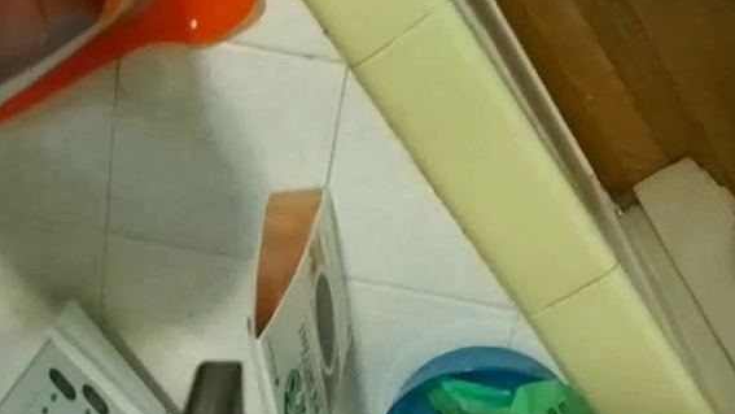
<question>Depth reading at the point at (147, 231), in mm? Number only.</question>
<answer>484</answer>
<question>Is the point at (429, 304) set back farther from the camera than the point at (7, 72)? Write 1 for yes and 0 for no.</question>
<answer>1</answer>
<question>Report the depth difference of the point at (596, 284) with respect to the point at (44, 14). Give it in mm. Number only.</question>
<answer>184</answer>
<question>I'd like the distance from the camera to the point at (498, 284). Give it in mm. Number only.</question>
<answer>481</answer>
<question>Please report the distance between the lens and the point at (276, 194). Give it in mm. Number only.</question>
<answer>466</answer>
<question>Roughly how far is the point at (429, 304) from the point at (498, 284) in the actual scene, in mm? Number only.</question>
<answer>36</answer>
